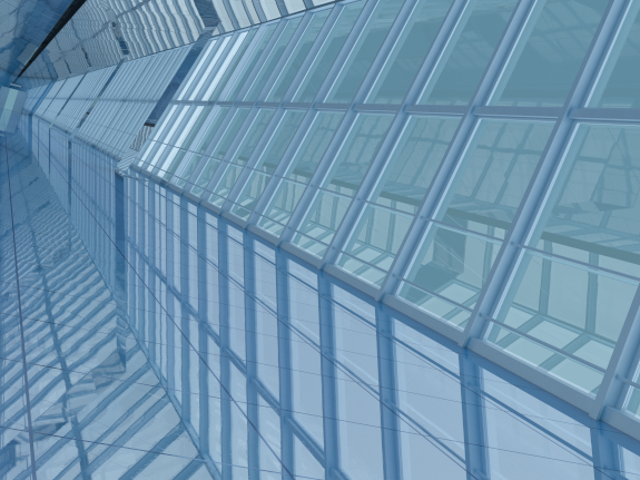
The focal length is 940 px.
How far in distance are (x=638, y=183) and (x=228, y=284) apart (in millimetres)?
36569

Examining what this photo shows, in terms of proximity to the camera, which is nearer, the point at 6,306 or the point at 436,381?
the point at 6,306

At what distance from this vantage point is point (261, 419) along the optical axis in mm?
4922

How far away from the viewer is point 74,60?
53580 millimetres

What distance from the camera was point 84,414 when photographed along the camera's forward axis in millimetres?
4261

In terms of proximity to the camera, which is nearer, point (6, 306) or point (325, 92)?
point (6, 306)

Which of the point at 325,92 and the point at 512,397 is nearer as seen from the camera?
the point at 512,397

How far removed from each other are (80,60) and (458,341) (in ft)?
155

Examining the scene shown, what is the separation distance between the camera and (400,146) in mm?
33096

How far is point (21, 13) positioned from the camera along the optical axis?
3035cm

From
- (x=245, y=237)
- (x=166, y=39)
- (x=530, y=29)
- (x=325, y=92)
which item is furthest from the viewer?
(x=530, y=29)

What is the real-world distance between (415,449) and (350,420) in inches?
15.2

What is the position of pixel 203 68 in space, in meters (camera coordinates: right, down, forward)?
(-3.03, -4.19, 24.59)

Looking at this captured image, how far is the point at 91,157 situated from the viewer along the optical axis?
30418 mm

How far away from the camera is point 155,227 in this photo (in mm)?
12843

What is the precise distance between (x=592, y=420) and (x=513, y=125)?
31.2 metres

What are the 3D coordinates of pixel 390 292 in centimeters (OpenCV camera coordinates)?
(76, 51, 1109)

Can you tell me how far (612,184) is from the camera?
41.7 meters

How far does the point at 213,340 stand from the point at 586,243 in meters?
36.3

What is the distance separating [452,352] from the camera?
8663 mm

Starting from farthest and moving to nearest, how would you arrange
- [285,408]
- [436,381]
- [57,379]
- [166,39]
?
[166,39] > [436,381] > [285,408] > [57,379]

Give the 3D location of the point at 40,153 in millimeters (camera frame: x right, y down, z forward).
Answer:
(-7136, -2103, 24962)

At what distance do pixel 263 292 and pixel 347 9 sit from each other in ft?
91.9
